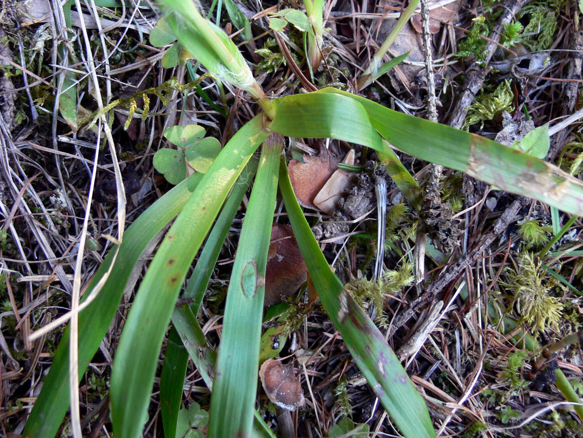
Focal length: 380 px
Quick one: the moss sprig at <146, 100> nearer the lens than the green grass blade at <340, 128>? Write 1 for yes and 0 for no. 0
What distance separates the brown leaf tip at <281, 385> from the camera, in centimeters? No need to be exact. 12 centimeters.
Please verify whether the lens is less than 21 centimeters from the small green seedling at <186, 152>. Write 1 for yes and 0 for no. 1
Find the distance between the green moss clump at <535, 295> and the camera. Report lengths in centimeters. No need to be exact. 13 centimeters.
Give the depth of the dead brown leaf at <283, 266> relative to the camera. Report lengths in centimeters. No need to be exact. 12 centimeters.
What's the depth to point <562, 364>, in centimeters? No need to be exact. 13 centimeters.
